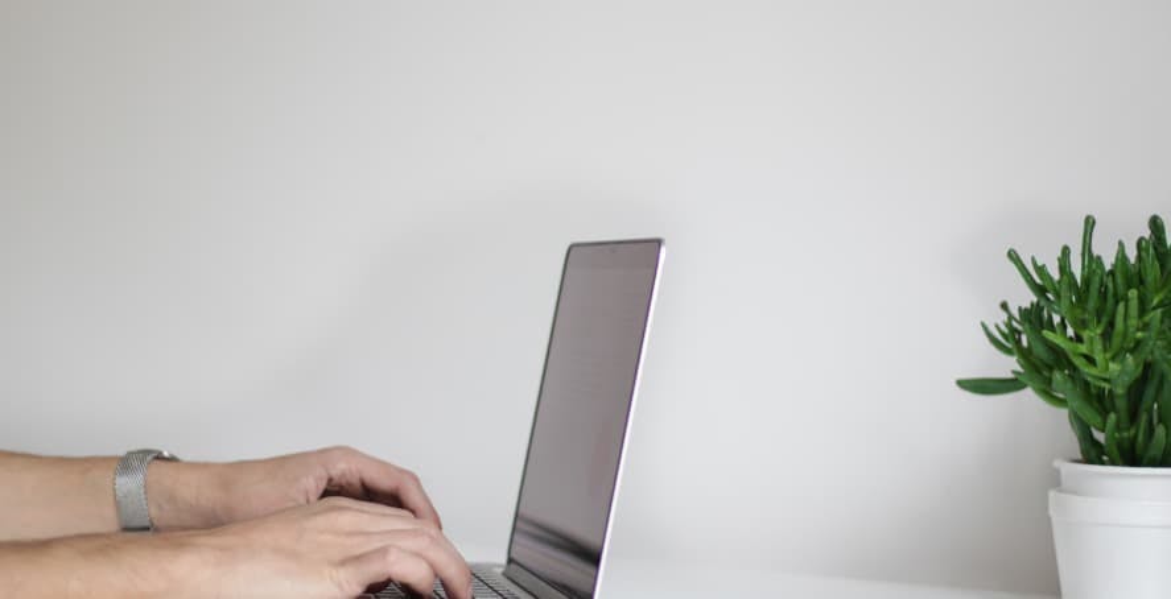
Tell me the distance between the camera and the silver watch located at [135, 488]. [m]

1.30m.

